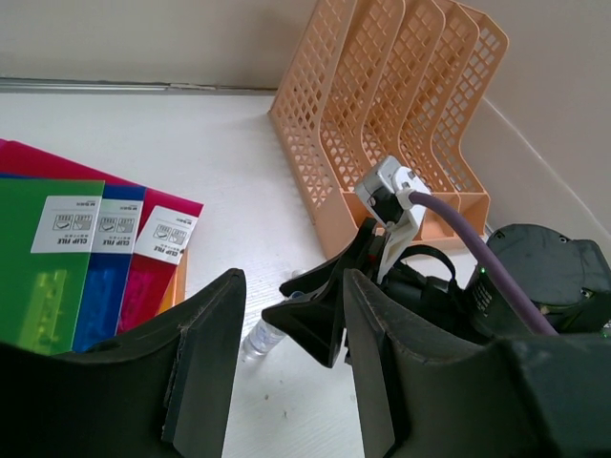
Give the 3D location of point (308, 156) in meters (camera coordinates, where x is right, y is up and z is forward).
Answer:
(0.001, 0.122, 0.581)

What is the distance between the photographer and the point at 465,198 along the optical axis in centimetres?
64.8

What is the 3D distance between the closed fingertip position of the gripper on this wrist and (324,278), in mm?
187

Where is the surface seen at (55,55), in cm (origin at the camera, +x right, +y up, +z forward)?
(-35.1, 24.9, 51.4)

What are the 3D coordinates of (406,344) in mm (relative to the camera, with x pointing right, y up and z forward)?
(19, -21, 72)

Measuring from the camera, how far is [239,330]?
0.13 meters

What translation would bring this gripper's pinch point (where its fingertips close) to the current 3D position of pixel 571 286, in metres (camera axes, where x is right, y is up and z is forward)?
(0.145, -0.011, 0.046)

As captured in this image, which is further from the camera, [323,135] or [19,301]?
[323,135]

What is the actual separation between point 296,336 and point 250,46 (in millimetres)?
543

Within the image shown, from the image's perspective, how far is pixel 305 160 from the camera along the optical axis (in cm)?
59.3

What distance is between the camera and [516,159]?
755 mm

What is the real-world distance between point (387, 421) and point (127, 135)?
1.842ft

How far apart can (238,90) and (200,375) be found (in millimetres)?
689

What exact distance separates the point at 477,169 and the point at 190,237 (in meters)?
0.65

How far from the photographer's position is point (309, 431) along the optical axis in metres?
0.40

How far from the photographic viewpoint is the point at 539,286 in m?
0.20

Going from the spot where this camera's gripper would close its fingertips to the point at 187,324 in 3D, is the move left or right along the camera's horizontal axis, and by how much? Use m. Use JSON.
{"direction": "left", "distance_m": 0.023}

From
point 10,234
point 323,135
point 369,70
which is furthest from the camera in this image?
point 323,135

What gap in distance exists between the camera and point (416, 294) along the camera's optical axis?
266 mm

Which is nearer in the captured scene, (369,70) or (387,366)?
(387,366)

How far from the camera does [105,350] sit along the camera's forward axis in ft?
0.23

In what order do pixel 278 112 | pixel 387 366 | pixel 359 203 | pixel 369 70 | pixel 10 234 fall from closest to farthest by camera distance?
pixel 387 366, pixel 10 234, pixel 359 203, pixel 369 70, pixel 278 112

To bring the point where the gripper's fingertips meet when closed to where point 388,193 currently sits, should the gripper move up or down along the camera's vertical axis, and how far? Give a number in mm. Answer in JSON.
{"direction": "up", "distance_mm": 42}

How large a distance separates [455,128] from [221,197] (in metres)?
0.47

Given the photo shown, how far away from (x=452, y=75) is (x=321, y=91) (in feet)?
1.00

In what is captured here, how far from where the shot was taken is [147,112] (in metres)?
0.57
